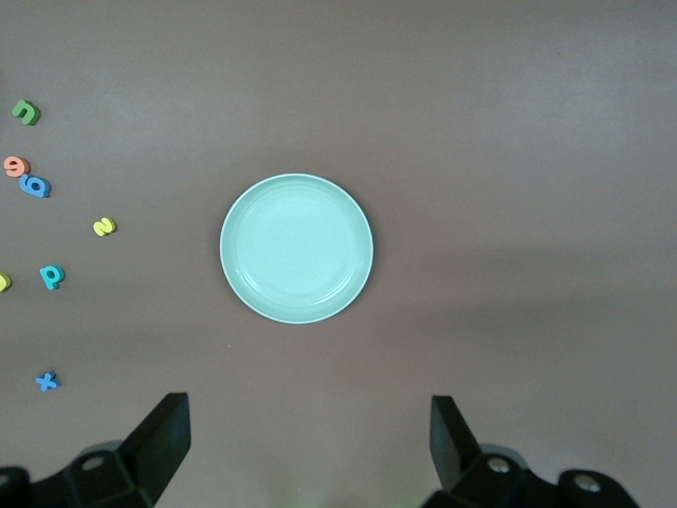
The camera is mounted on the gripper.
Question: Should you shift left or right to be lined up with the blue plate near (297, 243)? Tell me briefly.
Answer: Left, I think.

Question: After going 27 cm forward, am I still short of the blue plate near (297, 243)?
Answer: yes

